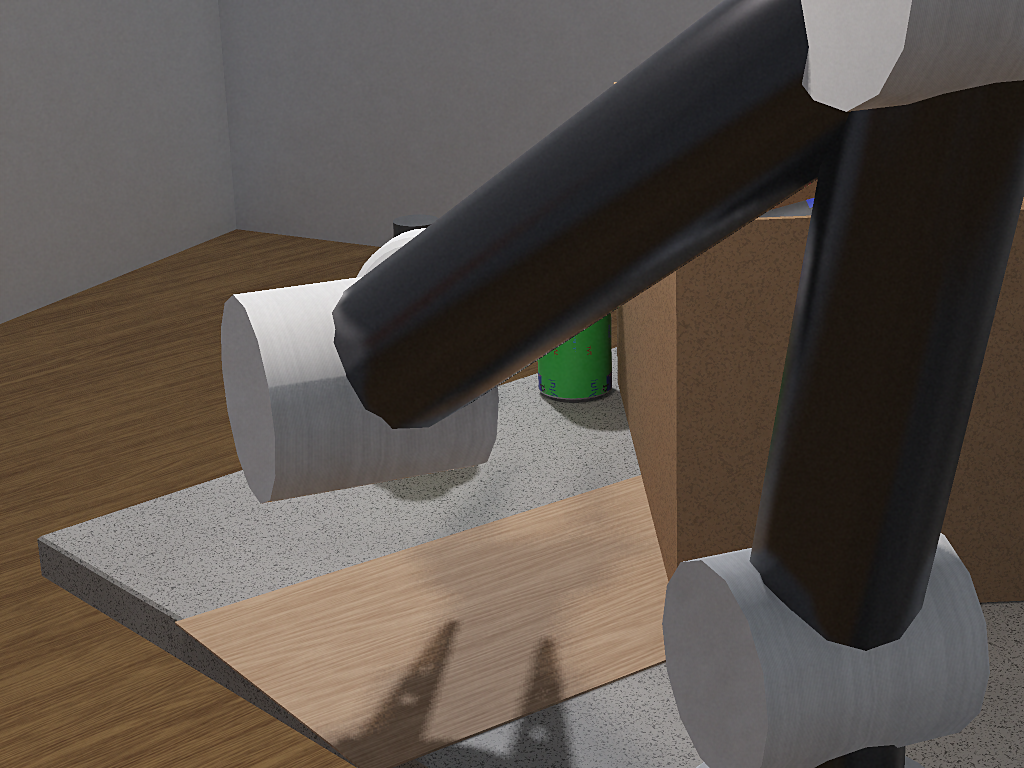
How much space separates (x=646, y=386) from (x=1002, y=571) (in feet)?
0.808

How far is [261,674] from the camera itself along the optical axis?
1000 mm

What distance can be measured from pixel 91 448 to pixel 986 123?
10.530 feet

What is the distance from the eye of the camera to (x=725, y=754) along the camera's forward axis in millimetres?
767

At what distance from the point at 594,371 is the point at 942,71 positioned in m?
0.784

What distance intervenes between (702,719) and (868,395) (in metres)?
0.178

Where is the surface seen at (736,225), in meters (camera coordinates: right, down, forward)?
(0.080, -0.057, 0.691)

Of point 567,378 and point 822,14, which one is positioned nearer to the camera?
point 822,14

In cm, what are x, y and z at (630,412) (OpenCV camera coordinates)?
(8.0, 1.9, 130.3)

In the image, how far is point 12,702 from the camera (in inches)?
107.81

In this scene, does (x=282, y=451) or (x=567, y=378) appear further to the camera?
(x=567, y=378)

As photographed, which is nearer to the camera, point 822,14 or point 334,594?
point 822,14

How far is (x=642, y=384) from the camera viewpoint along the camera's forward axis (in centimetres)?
120.3

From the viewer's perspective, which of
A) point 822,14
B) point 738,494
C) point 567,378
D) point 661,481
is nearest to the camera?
point 822,14

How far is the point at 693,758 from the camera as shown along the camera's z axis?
0.910 m

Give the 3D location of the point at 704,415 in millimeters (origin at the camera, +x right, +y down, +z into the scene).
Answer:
(101, 16, 1010)

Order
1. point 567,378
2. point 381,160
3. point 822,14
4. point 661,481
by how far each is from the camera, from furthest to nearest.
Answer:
point 381,160 → point 567,378 → point 661,481 → point 822,14

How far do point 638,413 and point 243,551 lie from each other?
0.886ft

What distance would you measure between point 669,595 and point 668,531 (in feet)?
0.928

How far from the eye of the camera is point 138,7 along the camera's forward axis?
470.8 centimetres

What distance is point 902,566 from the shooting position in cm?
72.0

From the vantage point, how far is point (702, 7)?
4326mm

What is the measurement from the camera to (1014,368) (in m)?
1.007
